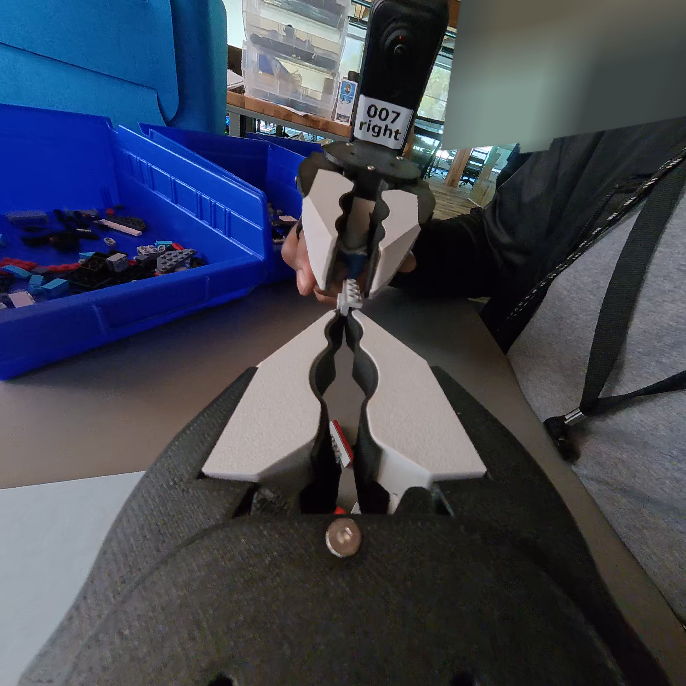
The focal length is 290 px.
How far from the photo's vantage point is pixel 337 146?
21.3 cm

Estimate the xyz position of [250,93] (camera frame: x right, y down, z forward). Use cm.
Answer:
(-41.5, -111.9, 128.8)

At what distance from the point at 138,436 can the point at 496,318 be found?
1.301 ft

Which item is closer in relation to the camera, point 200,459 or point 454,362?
point 200,459

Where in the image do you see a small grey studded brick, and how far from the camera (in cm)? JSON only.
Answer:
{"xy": [349, 296], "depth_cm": 13.5}

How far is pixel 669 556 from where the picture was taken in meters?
0.17

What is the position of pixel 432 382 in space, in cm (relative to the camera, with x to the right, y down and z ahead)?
(2.8, 1.2, 9.0)

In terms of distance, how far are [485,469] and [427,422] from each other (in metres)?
0.02

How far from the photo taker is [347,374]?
0.26 m

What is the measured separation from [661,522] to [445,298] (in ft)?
1.03

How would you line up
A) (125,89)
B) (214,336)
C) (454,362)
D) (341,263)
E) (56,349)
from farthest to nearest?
(125,89) → (454,362) → (214,336) → (56,349) → (341,263)

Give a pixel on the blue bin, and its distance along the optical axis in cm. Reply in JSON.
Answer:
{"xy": [222, 208], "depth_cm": 28.2}

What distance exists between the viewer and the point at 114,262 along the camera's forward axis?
27.1 cm

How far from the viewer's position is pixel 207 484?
63mm

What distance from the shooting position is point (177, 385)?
208mm

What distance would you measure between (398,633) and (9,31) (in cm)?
64.1

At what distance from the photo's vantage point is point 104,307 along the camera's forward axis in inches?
7.31

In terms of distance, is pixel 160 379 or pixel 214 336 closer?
pixel 160 379

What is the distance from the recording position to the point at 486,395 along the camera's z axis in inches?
11.14
